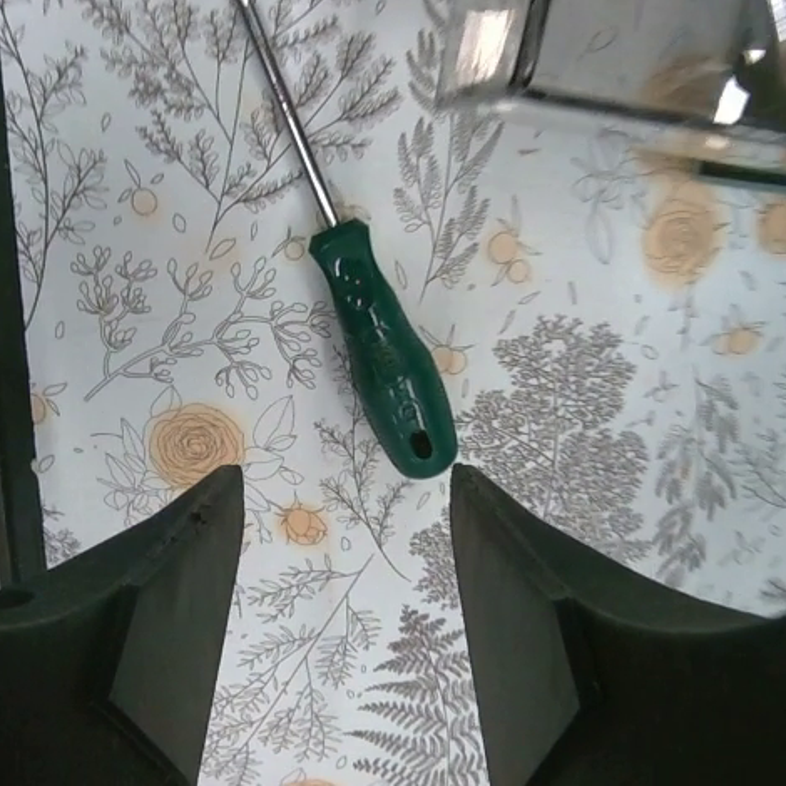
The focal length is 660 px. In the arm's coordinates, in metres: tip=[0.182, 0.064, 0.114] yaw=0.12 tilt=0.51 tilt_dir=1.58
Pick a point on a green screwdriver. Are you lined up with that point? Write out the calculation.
Green screwdriver: pixel (397, 383)
Spot straight below the gripper: (331, 340)
Offset right in the picture: about 0.022 m
Offset up in the picture: about -0.008 m
Picture right, in the arm's axes = (cos(yaw), sin(yaw)) = (cos(0.12), sin(0.12)) = (0.993, 0.120)
Picture up, in the arm's axes = (-sin(yaw), cos(yaw)) = (-0.120, 0.993)
Move = offset right * picture right + offset up * picture up = 0.022 * (0.993, 0.120) + (-0.008) * (-0.120, 0.993) = (0.023, -0.005) m
New position = tip + move = (0.182, 0.064) + (0.023, -0.005) = (0.205, 0.059) m
Length of the move = sqrt(0.023^2 + (-0.005)^2) = 0.024 m
Lined up (within 0.02 m)? 0.024 >= 0.02, so no
